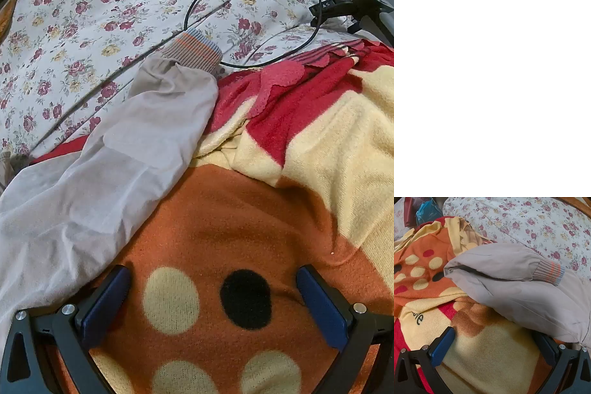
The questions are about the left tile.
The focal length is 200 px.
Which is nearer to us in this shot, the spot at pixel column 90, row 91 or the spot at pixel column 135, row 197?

The spot at pixel column 135, row 197

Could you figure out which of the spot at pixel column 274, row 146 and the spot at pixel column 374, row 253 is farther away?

The spot at pixel column 274, row 146

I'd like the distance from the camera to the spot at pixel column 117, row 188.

Approx. 13 cm

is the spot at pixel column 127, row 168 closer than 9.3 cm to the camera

No

